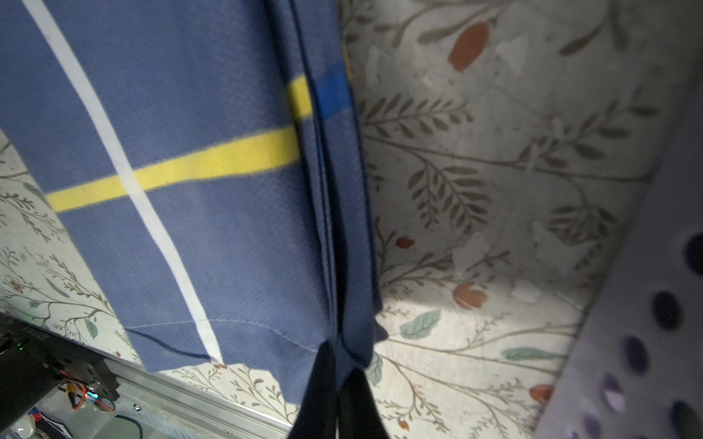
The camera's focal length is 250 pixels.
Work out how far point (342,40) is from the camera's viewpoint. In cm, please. 7.0
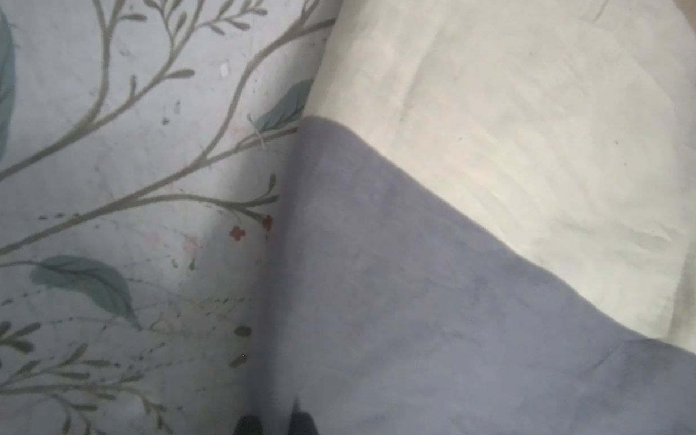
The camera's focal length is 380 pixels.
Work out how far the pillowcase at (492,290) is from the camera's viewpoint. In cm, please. 13.2
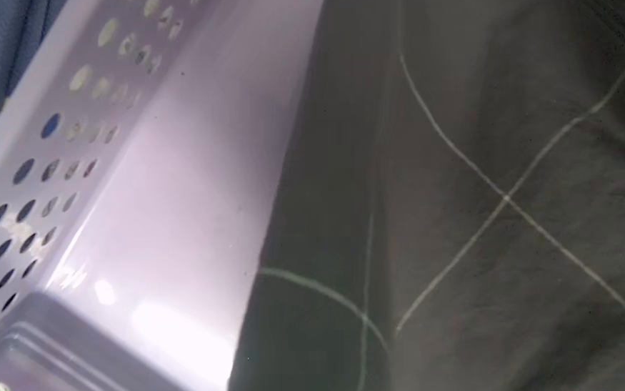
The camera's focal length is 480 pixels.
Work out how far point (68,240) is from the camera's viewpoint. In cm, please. 19.8
